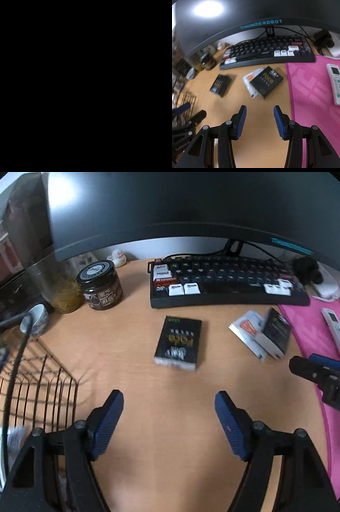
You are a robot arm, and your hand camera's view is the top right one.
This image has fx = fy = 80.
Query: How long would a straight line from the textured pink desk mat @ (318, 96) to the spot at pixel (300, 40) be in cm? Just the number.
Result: 17.6
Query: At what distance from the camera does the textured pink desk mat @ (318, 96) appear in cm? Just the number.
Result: 13.4
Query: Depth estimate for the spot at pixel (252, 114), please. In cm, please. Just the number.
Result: 16.5
